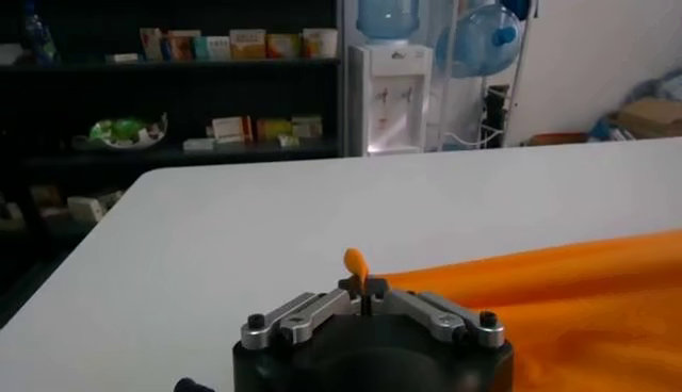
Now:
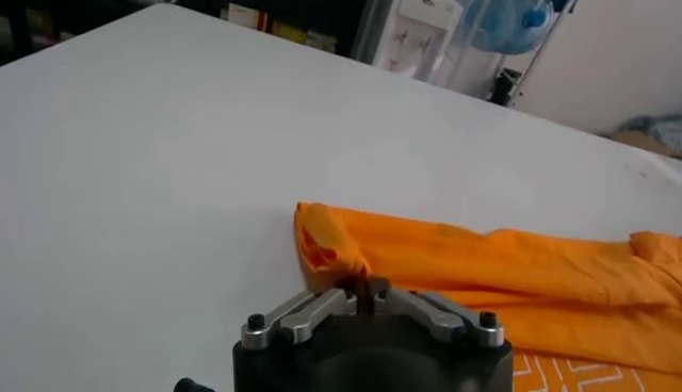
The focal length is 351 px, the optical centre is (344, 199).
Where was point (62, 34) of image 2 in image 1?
[69, 199]
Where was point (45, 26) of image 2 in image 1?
[52, 197]
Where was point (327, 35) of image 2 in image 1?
[312, 115]
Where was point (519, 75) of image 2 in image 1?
[507, 87]
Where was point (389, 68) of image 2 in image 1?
[380, 129]
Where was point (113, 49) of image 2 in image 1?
[103, 261]
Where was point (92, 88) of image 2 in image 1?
[84, 341]
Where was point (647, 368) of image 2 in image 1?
out of view
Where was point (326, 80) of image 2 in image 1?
[338, 198]
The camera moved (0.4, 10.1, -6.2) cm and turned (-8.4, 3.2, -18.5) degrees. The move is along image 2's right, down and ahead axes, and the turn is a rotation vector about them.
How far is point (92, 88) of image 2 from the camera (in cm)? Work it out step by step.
Match in image 1: (84, 341)
Lens distortion: small
Without the rotation = (84, 341) rotated by (8.4, -3.2, 18.5) degrees = (37, 198)
Shift in y = 198 − 88 = 110 px
Pixels from centre = 198 − 199 = -1 px
Depth = (focal length × move down − pixels from centre × move ahead) ÷ shift = (351 × 10.1 − (-1) × (-6.2)) ÷ 110 = (3545.1 − 6.2) ÷ 110 = 3538.9 ÷ 110 = 32.2 cm
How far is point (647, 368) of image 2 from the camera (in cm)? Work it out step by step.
Match in image 1: out of view, so can't triangulate
Estimated depth ≈ 26.0 cm
